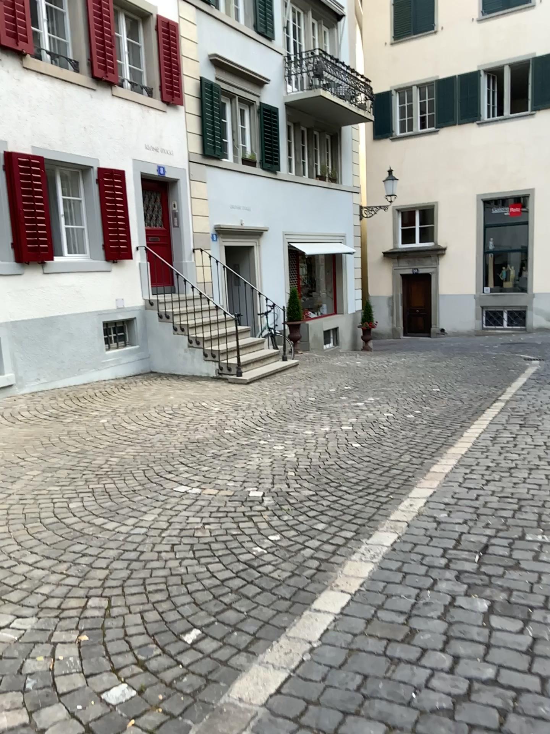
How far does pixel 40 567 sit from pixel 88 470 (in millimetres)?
1643

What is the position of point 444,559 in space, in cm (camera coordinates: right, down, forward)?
(85, 98, 307)

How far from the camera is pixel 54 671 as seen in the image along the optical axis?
86.6 inches

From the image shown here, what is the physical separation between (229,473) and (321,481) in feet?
2.36

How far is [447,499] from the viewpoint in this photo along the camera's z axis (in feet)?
13.0

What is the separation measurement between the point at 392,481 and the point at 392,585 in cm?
156

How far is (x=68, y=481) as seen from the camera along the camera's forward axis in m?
4.38

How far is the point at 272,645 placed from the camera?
7.77ft

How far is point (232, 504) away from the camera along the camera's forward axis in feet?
13.0

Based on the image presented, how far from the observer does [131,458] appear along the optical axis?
4.96m

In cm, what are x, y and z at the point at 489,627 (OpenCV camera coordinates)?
(85, 105, 242)

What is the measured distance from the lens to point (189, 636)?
7.98 feet

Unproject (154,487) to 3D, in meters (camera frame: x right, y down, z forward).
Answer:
(-0.86, 0.86, 4.29)

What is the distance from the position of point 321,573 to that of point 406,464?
194 cm

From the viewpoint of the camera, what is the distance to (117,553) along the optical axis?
3219 millimetres

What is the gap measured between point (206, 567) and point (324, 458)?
2.05 m

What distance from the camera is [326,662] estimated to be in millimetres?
2238
